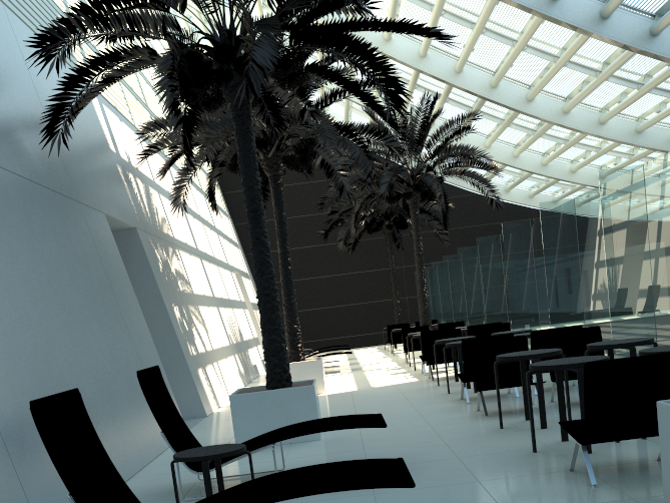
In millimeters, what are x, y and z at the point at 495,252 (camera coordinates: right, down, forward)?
(3348, 35, 18607)

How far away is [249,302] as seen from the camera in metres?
30.2

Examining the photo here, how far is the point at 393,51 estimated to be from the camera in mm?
23005

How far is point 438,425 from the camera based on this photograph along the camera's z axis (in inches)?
393

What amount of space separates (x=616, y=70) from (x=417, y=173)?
20.2 feet

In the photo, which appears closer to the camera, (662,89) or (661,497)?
(661,497)

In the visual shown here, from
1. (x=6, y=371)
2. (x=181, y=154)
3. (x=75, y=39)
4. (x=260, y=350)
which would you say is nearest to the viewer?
(x=6, y=371)

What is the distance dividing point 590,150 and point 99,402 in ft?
66.4

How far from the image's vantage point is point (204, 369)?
15.8 metres

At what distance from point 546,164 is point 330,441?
20896mm

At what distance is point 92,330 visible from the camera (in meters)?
9.62

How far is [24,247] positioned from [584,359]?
208 inches

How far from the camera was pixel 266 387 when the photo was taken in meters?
10.6

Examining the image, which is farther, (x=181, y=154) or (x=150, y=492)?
(x=181, y=154)

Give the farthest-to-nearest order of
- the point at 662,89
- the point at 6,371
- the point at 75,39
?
the point at 662,89 → the point at 75,39 → the point at 6,371

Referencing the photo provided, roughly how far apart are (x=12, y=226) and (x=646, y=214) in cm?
674

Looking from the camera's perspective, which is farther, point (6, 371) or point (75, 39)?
point (75, 39)

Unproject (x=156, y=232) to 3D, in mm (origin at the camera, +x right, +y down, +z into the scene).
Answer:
(-3259, -310, 16348)

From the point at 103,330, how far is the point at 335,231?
25.6 metres

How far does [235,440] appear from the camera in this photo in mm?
9935

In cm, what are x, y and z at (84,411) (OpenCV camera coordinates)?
(-161, 101, 553)

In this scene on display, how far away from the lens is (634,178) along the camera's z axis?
399 inches

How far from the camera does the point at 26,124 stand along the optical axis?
1033 cm
